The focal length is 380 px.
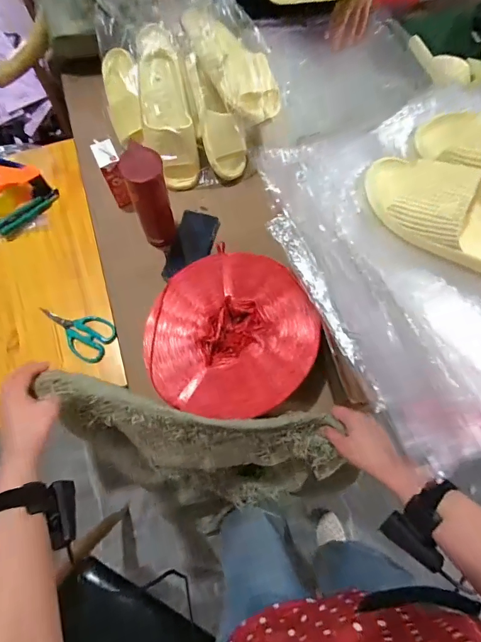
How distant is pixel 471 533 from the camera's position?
431 millimetres

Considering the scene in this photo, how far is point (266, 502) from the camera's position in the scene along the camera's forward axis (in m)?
0.88

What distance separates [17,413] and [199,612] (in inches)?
42.13

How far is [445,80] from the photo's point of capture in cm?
85.3

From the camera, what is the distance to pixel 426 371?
1.426ft

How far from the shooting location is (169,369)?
1.896 ft

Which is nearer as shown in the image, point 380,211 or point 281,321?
point 380,211

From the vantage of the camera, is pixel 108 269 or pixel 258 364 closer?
pixel 258 364

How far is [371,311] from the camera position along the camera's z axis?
1.526 feet

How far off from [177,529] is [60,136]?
1.28 m

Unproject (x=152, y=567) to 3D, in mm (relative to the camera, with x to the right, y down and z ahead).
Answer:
(-280, 777, 1217)

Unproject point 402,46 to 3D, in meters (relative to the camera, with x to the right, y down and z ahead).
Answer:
(0.386, -0.656, 0.885)

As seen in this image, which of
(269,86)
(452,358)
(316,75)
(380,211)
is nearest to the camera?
(452,358)

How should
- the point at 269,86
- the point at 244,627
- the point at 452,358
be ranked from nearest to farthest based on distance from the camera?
the point at 452,358, the point at 244,627, the point at 269,86

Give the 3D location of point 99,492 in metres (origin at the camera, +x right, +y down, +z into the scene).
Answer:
(-0.487, 0.587, 1.302)

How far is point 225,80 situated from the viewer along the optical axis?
70.6cm

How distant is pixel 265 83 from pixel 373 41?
0.34 meters

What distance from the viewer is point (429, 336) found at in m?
0.43

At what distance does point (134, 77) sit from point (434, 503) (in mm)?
871

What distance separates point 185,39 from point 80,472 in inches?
50.21

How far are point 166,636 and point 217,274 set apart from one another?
2.455 feet

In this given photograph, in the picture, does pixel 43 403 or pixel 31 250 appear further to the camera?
pixel 31 250

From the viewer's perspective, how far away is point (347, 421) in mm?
581
